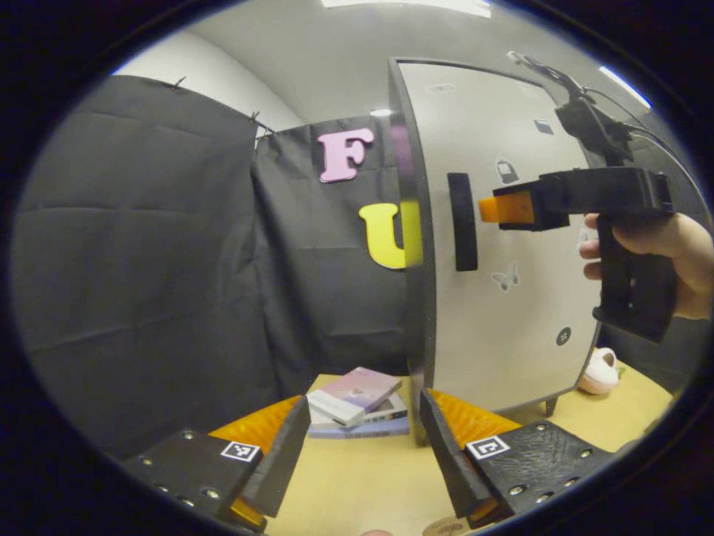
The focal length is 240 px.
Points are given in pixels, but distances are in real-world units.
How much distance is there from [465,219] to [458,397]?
0.357m

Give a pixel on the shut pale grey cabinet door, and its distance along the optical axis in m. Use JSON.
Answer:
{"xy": [519, 298], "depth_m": 0.318}

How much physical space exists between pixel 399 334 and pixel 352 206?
2.197 ft

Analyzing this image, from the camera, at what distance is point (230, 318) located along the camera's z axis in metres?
0.849

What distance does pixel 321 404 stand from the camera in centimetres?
52.1

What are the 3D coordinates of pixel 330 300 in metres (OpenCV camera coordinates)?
(-0.111, 0.155, 0.987)

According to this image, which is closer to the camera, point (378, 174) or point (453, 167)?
point (453, 167)

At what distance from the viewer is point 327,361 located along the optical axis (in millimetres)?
1002

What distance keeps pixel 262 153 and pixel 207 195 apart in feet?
1.546

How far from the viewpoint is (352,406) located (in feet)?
1.673

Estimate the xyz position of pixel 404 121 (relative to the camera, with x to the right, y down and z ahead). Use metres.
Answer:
(0.082, -0.287, 0.334)

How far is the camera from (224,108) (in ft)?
2.687

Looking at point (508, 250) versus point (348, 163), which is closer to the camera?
point (508, 250)

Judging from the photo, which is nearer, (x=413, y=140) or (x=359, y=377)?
(x=413, y=140)

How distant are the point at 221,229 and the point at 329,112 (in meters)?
2.659

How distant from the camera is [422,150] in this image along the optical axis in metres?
0.324

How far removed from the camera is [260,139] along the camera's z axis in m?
1.114

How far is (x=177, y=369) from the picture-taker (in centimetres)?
57.6
